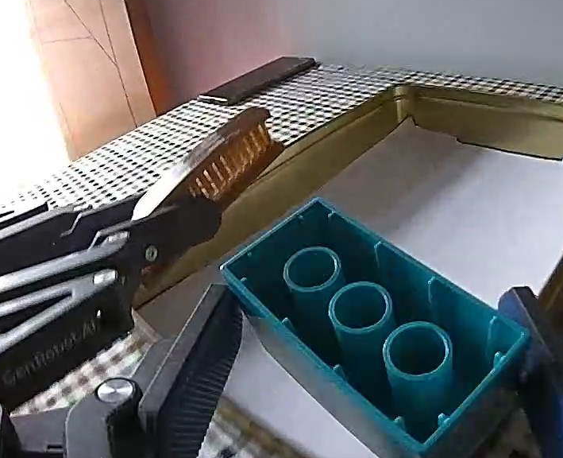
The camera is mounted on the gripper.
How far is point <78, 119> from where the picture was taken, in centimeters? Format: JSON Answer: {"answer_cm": 128}
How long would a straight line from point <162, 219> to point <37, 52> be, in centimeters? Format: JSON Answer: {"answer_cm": 141}
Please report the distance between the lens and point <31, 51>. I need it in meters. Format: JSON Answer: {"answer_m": 1.27}
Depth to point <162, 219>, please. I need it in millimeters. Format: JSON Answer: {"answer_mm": 176}
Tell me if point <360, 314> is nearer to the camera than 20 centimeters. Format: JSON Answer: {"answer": true}
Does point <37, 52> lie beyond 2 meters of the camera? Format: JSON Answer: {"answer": false}
